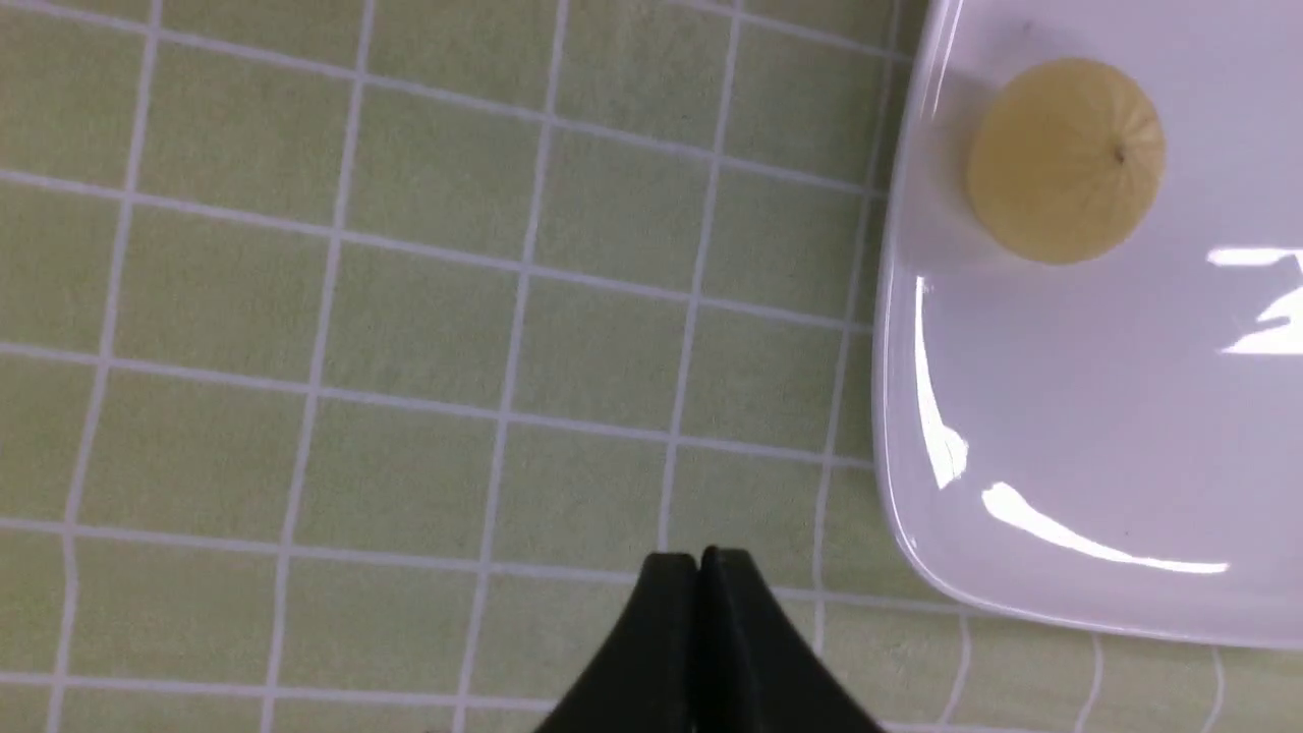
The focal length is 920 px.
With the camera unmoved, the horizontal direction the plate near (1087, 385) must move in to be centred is left.
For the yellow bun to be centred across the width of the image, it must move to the left.
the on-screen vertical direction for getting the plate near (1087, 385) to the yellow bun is up
